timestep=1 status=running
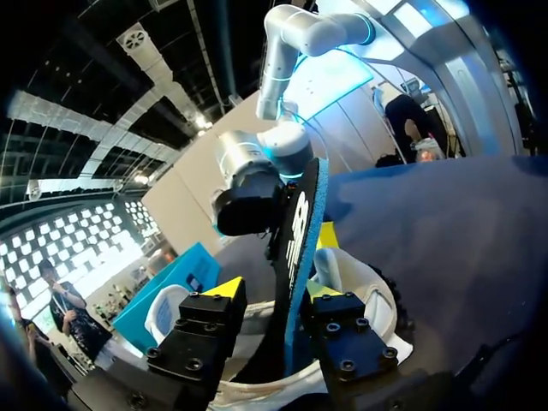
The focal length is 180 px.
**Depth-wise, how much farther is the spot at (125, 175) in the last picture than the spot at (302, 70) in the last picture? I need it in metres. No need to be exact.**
4.0 m

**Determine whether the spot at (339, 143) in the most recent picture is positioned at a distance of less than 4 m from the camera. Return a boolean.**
true

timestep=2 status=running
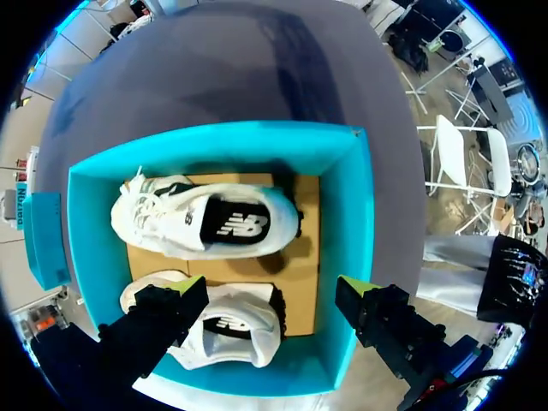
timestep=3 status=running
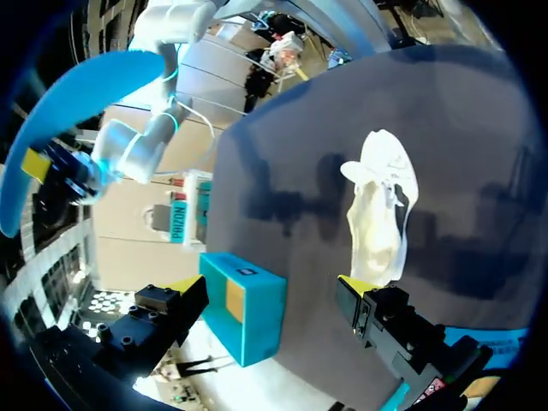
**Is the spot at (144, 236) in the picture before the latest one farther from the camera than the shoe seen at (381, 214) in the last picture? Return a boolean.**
false

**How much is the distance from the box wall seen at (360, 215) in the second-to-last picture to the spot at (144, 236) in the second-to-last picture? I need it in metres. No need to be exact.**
0.2 m

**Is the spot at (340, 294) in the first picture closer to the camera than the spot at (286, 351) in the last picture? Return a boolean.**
true

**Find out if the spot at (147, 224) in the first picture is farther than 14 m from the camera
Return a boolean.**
false

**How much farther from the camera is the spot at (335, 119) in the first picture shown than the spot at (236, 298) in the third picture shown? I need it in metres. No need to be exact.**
1.4 m

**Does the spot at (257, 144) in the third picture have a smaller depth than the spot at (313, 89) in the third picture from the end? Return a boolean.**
true

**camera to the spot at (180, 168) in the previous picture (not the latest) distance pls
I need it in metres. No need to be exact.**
0.2 m

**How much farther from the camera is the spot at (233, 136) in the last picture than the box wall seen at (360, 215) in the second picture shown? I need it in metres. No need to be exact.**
0.7 m

